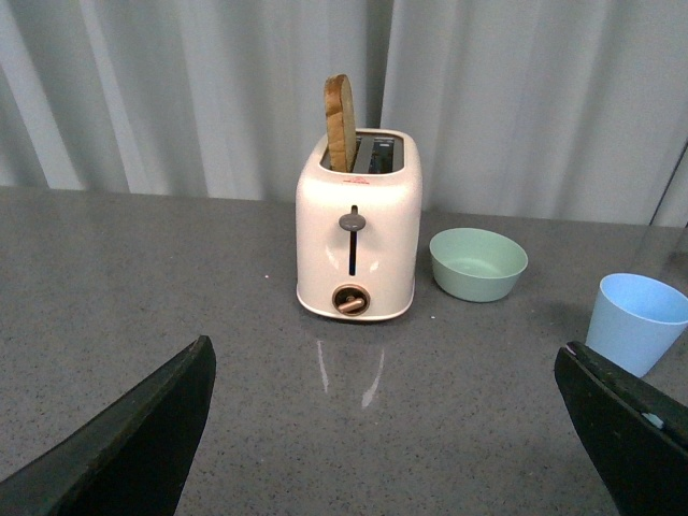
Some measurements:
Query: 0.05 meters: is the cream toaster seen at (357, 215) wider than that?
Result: Yes.
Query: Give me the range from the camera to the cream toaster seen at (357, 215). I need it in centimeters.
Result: Roughly 38.8 centimeters.
